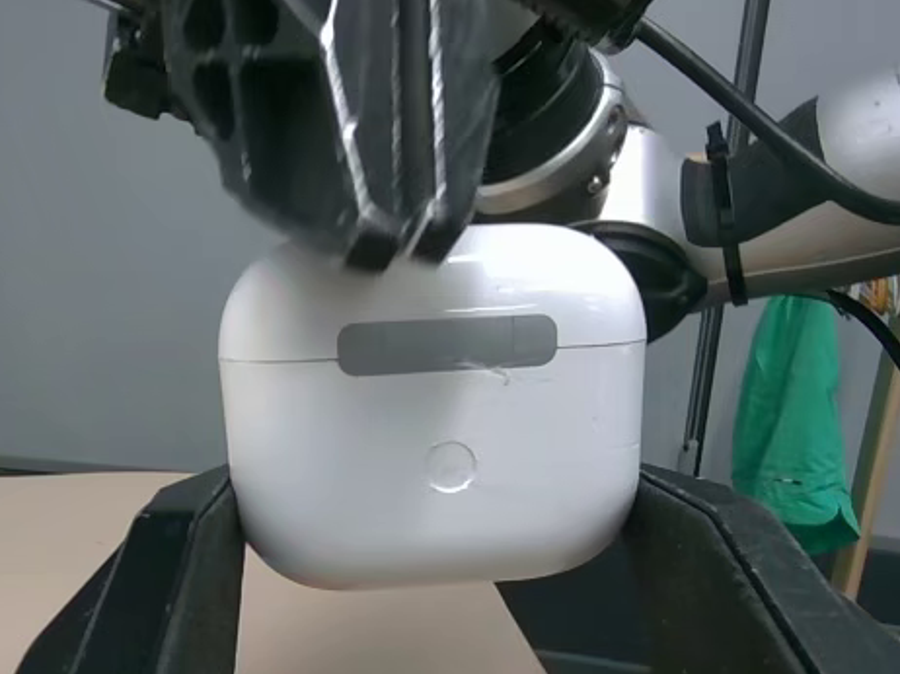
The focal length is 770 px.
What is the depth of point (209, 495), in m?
0.092
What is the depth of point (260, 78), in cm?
7.6
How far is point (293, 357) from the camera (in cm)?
8.7
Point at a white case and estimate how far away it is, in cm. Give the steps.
Position in the image: (386, 466)
Endpoints: (225, 416), (641, 395)
Span in the image = sqrt((641 - 225)^2 + (416 - 395)^2) = 417 px
Physical span: about 5.0 cm
Distance = focal length * physical span / span in the image = 770 * 5.0 / 417 = 9.2 cm
